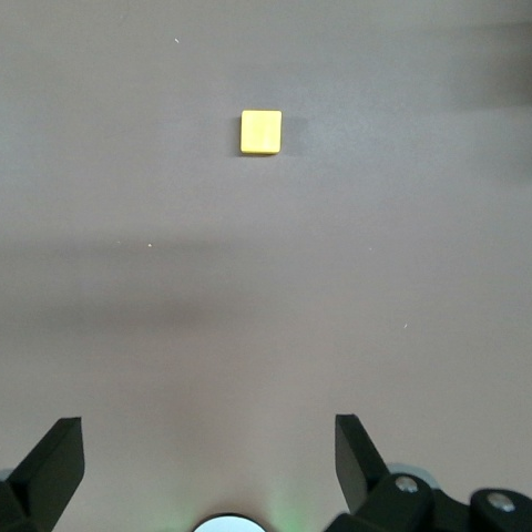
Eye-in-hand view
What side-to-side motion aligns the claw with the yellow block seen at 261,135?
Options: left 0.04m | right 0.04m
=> right 0.04m
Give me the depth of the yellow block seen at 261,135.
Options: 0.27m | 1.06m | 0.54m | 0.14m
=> 0.54m
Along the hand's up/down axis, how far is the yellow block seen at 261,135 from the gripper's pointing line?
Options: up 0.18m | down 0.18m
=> up 0.18m
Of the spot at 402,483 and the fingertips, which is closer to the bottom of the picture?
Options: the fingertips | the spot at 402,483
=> the spot at 402,483
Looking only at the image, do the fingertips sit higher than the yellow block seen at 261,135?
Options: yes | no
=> no
